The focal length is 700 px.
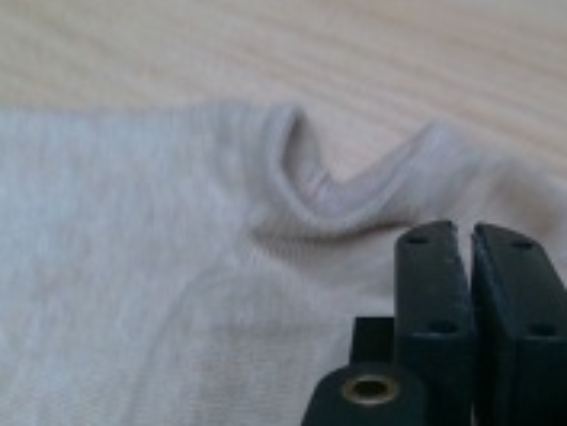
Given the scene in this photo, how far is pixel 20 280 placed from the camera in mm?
124

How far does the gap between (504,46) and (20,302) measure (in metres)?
0.115

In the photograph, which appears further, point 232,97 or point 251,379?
point 232,97

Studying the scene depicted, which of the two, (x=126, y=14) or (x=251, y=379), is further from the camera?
(x=126, y=14)

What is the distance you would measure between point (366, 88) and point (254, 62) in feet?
0.086

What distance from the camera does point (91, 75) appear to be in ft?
0.544

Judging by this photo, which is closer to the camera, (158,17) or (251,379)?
(251,379)

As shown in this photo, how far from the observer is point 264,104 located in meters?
0.157

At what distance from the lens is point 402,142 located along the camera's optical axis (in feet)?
0.486

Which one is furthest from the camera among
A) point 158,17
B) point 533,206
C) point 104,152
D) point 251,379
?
point 158,17

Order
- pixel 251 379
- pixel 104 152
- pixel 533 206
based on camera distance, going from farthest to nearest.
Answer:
pixel 104 152 > pixel 533 206 > pixel 251 379

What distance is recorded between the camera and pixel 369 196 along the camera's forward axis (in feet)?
0.404

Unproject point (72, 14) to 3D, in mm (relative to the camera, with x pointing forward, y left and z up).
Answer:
(176, 48, 46)

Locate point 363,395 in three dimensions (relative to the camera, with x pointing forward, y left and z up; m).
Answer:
(0.069, -0.008, -0.018)

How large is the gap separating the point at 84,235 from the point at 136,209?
1.1 centimetres

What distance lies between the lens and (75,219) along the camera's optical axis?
13.3 cm

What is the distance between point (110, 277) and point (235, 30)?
7.3 centimetres

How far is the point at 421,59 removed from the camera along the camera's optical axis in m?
0.160

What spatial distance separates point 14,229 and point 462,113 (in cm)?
9.1

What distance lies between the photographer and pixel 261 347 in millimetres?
107

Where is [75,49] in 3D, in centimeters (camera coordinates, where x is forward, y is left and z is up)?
(17.0, 4.6, 3.7)

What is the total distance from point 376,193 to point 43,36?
0.308 ft

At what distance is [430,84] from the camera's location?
0.510 feet
